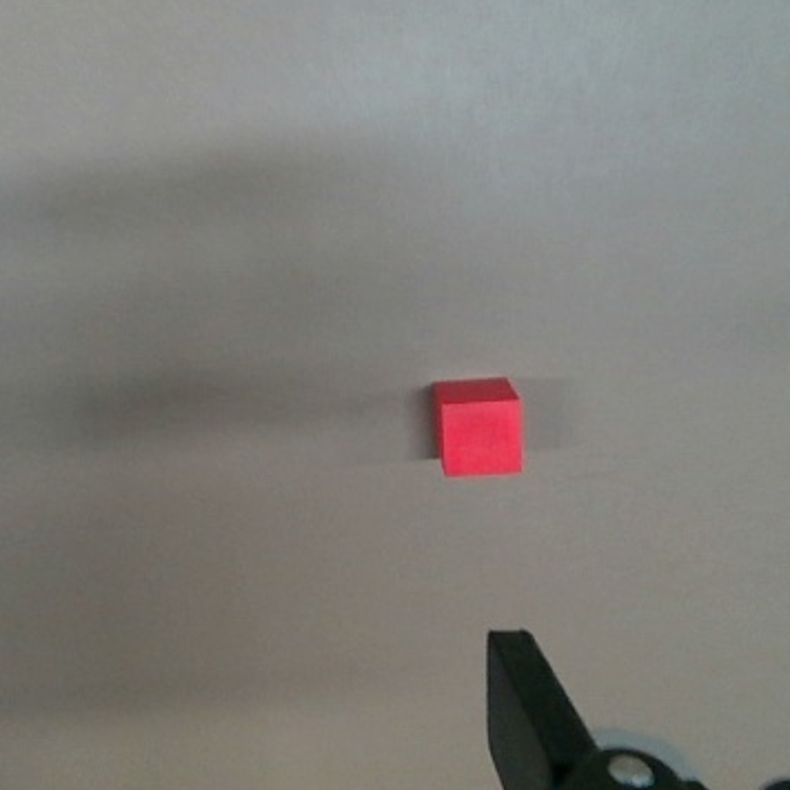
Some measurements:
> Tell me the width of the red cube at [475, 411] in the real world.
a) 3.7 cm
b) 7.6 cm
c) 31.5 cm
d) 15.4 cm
a
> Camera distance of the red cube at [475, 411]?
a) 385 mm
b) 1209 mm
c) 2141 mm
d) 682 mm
a
